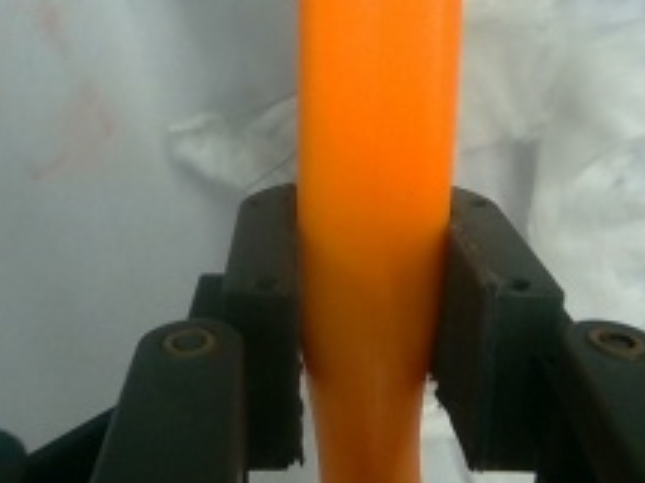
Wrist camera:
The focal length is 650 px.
Ranking pixel column 349, row 331 and pixel column 211, row 121 by depth, the farther comes out as pixel column 211, row 121.
Pixel column 142, row 55 sits 0.168 m from the camera.
Seen from the camera, pixel column 319, row 400 lies at a depth of 0.098 m.
The actual distance between pixel column 349, row 331 and pixel column 490, row 181 is close to 0.093 m.
The distance from the camera to pixel column 490, row 181 is 0.171 m.
Of pixel column 118, row 55 and pixel column 535, row 325, the one with the larger depth is pixel column 118, row 55.
Measured in 3D, the distance from pixel column 118, row 55 to pixel column 142, row 55 is 0.006 m.
Measured in 3D, the distance from pixel column 319, row 400 to pixel column 535, row 325 is 0.035 m.
